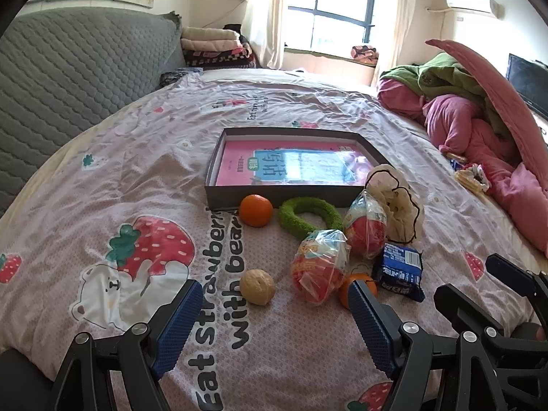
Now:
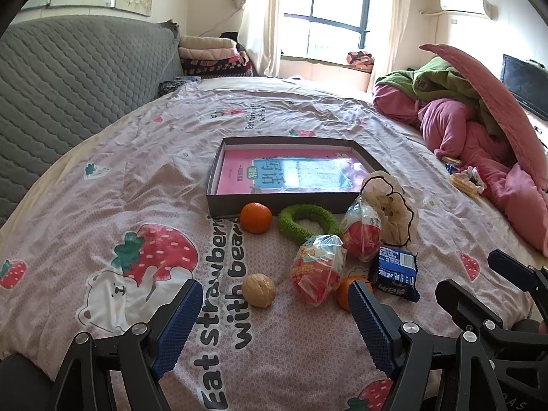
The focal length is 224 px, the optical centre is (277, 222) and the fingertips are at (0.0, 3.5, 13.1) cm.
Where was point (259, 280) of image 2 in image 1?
[258, 276]
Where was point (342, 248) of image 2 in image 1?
[345, 244]
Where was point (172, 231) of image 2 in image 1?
[169, 223]
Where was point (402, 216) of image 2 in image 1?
[407, 212]
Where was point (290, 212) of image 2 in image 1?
[291, 205]
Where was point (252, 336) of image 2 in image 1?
[250, 335]
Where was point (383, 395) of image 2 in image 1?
[384, 398]
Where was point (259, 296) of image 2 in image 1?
[258, 293]
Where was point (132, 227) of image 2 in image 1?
[128, 219]
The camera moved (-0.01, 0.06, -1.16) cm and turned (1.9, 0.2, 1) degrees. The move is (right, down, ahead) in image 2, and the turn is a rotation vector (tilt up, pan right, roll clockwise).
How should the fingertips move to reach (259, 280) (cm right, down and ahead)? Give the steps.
Same point in image 1: (258, 276)
Lens distortion: small
Corrected for the turn = (258, 276) rotated by (-1.9, -0.2, -1) degrees = (258, 284)
Disparity in y = 284 − 280 = 4 px, too small to triangulate
Depth by eye ≈ 20.6 cm
Right of the camera = (x − centre x) × depth ÷ focal length = (259 − 277) × 20.6 ÷ 224 = -1.7 cm
Down from the camera = (y − centre y) × depth ÷ focal length = (280 − 222) × 20.6 ÷ 224 = 5.3 cm
Offset = (right, down, depth) − fingertips = (-1.7, 5.3, 20.6) − (0.0, 3.5, 13.1) = (-1.7, 1.8, 7.5) cm
Is that point where the fingertips would close? no
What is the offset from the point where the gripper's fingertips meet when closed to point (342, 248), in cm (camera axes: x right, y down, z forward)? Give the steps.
Same point in image 1: (345, 244)
Lens distortion: small
Corrected for the turn = (345, 244) rotated by (-1.9, -0.2, -1) degrees = (345, 250)
Disparity in x = 345 − 342 = 3 px, too small to triangulate
Depth by eye ≈ 21.0 cm
Right of the camera ≈ 6.3 cm
Down from the camera ≈ 2.5 cm
Offset = (right, down, depth) − fingertips = (6.3, 2.5, 21.0) − (0.0, 3.5, 13.1) = (6.3, -1.0, 7.9) cm
Is that point where the fingertips would close? no
